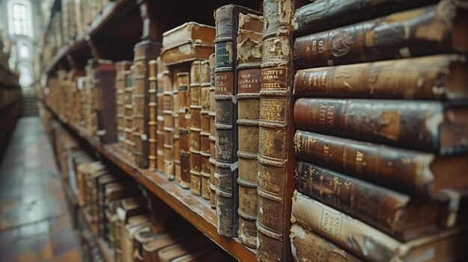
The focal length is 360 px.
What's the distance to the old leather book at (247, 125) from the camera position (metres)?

0.388 m

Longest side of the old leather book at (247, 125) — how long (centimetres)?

24.5 cm

